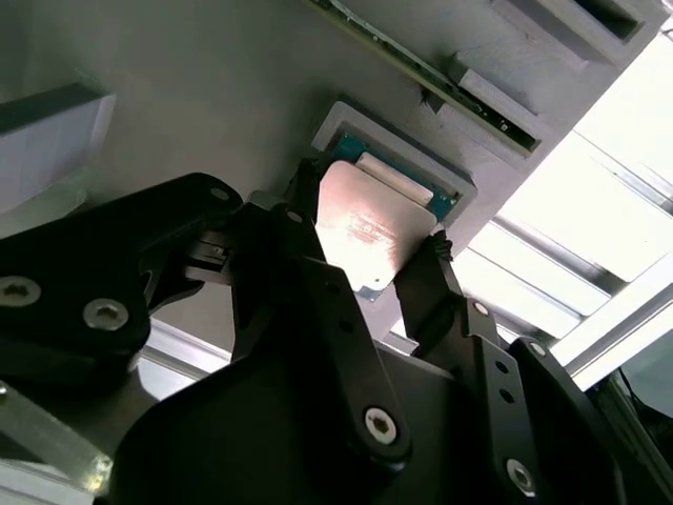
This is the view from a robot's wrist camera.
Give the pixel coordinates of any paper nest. Not visible.
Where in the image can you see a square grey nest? (448, 189)
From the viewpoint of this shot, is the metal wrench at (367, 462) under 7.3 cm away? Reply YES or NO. Not in view.
